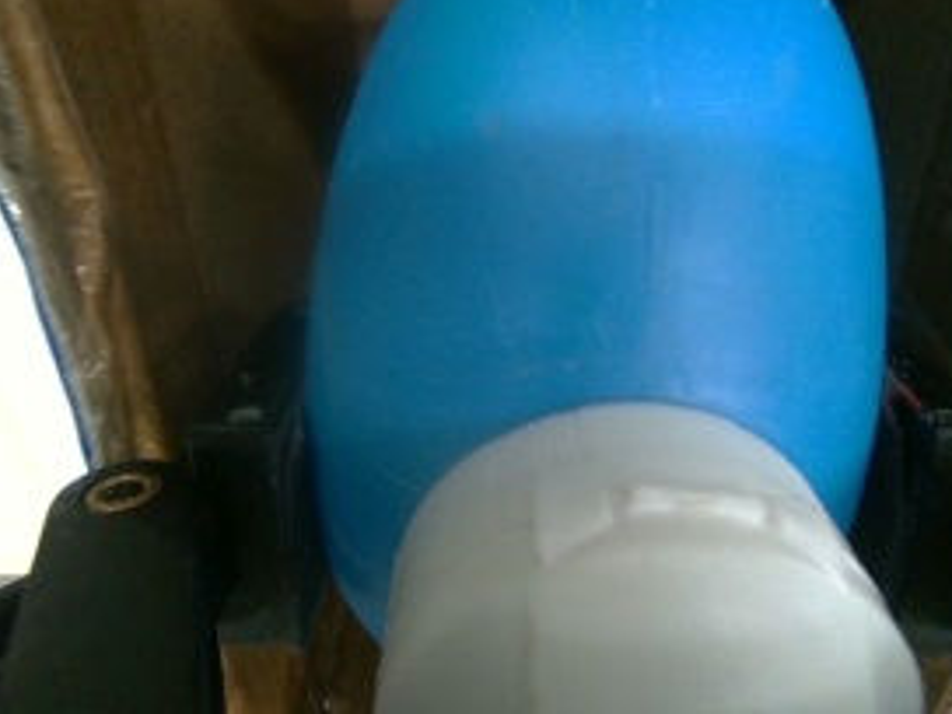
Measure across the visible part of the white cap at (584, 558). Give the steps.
Real size ≈ 3.4 cm
Opposite edges: (400, 558), (855, 558)
Size in pixels = 855 − 400 = 455 px
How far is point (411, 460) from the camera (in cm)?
7.1
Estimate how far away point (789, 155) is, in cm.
6.6
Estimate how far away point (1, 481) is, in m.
0.291
